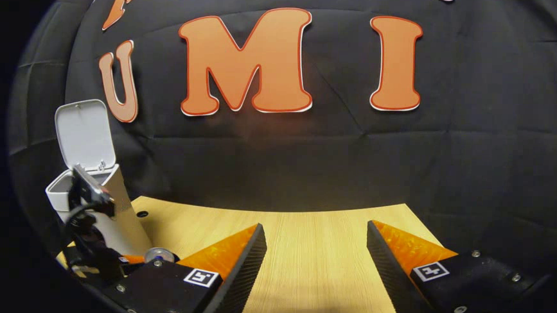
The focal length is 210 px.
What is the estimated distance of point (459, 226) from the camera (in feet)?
1.83

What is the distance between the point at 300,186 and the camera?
1.946 feet

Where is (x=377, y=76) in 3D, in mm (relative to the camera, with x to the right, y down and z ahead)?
(242, -224, 427)

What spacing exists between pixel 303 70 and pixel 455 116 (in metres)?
0.48

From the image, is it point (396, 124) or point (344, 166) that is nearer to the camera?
point (396, 124)

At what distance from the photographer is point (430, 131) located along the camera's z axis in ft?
1.53

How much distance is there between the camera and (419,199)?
0.57 meters

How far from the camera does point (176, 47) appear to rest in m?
0.45

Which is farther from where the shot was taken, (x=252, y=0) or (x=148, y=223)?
(x=148, y=223)

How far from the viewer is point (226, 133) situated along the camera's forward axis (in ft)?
1.76

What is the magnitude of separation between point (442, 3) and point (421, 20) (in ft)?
0.51

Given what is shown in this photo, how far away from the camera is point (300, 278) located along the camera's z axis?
0.37 m

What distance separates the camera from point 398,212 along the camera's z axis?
0.55 meters

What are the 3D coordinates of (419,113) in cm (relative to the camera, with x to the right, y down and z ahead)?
(37.8, -12.6, 44.9)

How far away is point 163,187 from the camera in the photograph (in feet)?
2.23

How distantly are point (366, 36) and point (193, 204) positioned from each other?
0.82m

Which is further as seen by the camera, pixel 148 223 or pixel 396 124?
pixel 148 223

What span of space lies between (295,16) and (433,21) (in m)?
0.41

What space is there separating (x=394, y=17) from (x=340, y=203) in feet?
2.10

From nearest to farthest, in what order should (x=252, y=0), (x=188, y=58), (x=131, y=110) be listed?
(x=252, y=0)
(x=188, y=58)
(x=131, y=110)

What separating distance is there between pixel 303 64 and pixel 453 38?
0.48 m

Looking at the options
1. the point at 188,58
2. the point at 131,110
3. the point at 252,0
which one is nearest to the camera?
the point at 252,0

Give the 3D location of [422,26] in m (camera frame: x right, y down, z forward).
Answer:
(0.383, -0.397, 0.345)
